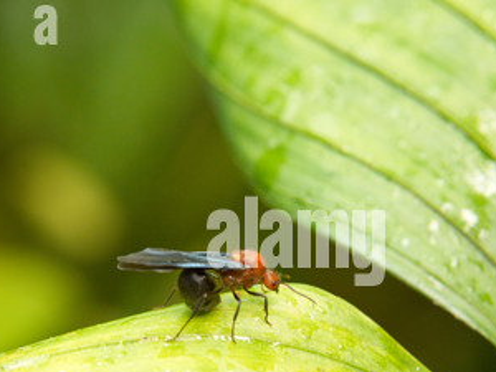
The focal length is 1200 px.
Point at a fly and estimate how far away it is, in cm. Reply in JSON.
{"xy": [209, 276], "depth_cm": 9.0}
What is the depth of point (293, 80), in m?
0.09
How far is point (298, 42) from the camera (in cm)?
9.3
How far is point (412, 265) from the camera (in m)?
0.09
